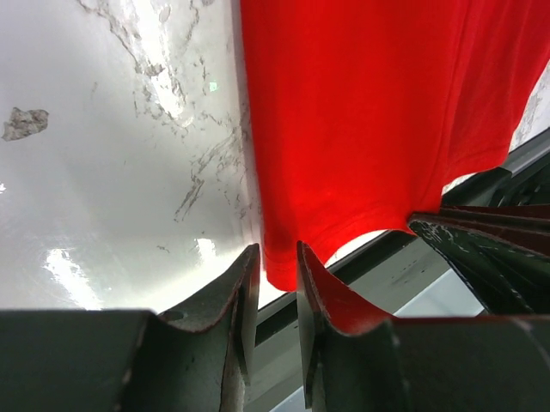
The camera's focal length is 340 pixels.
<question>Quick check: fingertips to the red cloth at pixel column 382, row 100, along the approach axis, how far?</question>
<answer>57 mm.</answer>
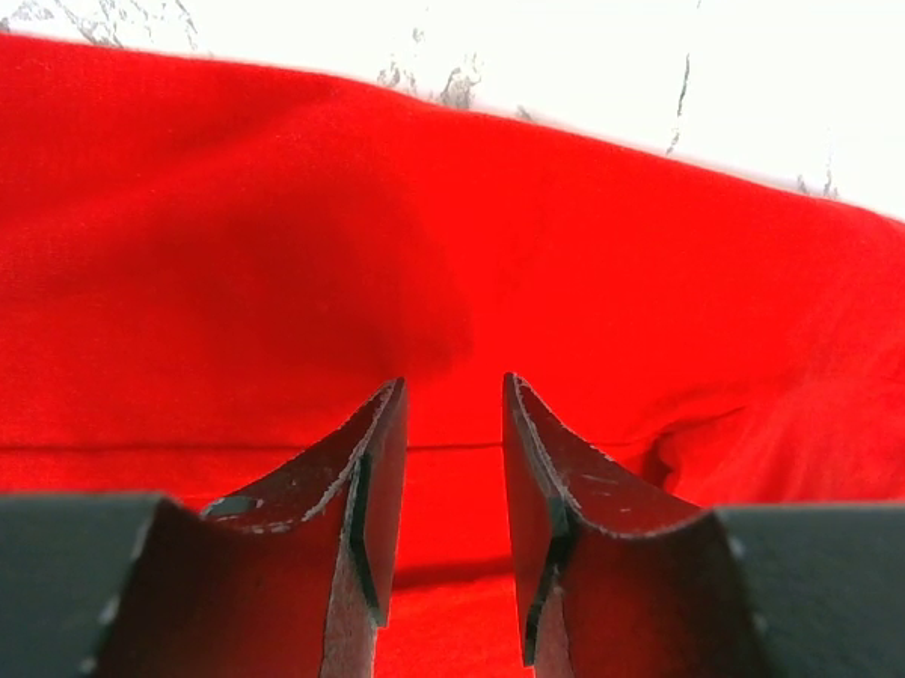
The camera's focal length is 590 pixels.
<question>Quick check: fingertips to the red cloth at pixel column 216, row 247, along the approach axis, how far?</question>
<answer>13 mm.</answer>
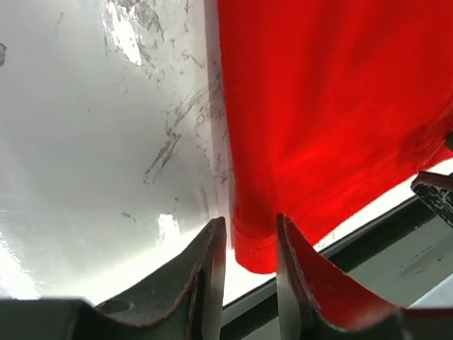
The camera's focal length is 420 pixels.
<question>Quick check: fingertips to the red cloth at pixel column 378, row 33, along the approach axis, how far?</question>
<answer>53 mm.</answer>
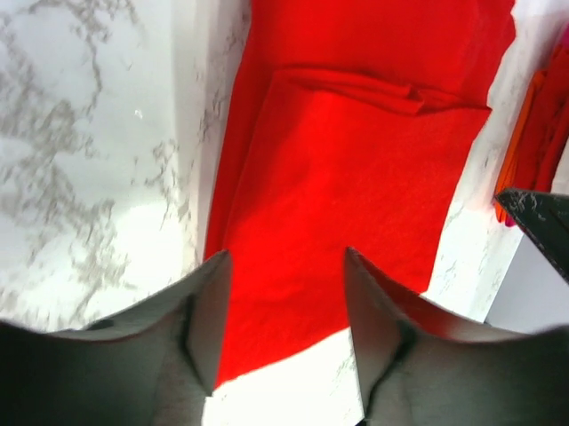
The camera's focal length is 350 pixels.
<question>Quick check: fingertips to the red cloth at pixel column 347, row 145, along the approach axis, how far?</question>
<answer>77 mm.</answer>
